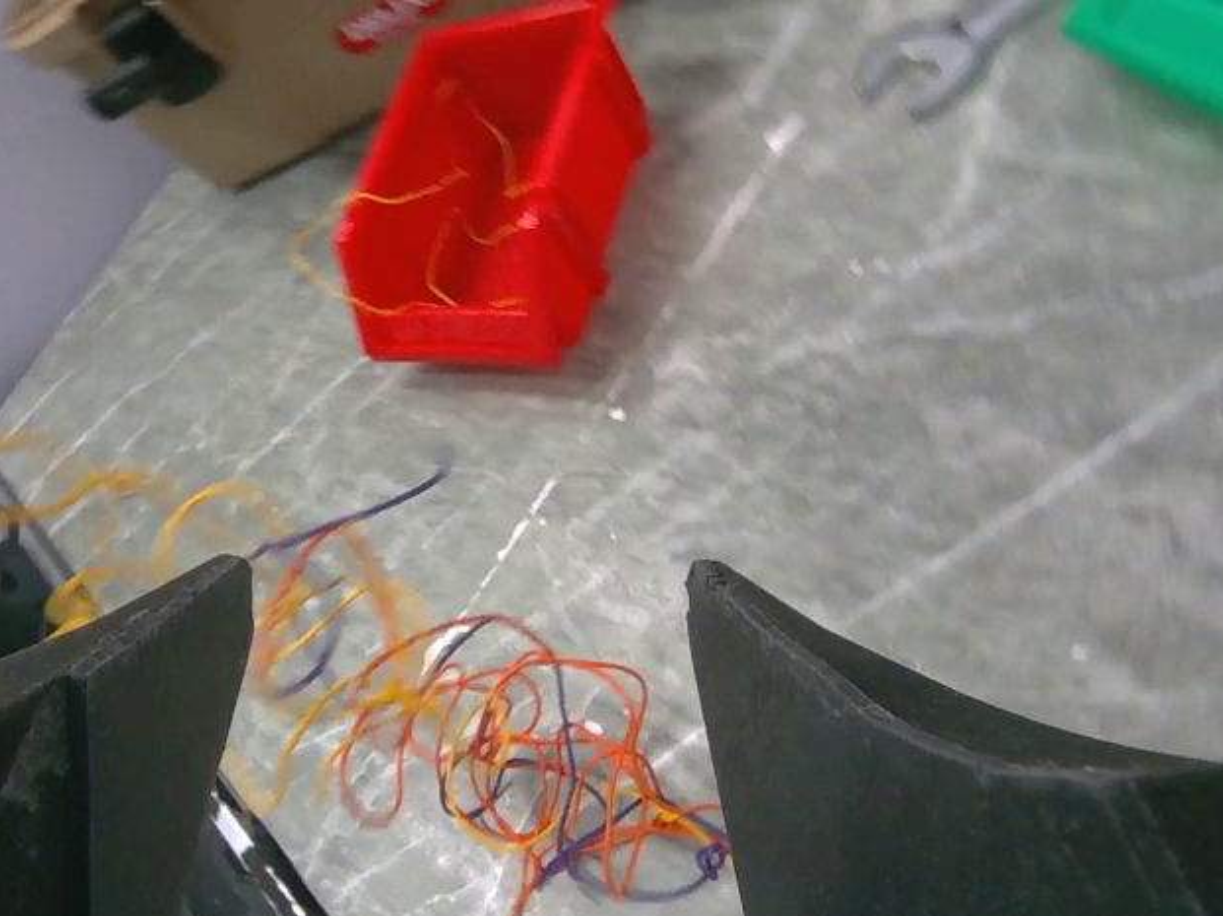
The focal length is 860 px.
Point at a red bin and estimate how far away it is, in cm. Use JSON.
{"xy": [514, 132], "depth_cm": 50.5}
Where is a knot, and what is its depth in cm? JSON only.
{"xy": [706, 851], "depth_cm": 30.6}
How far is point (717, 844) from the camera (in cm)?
30.6
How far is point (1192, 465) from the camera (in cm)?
28.1
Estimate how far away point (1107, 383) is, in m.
0.305
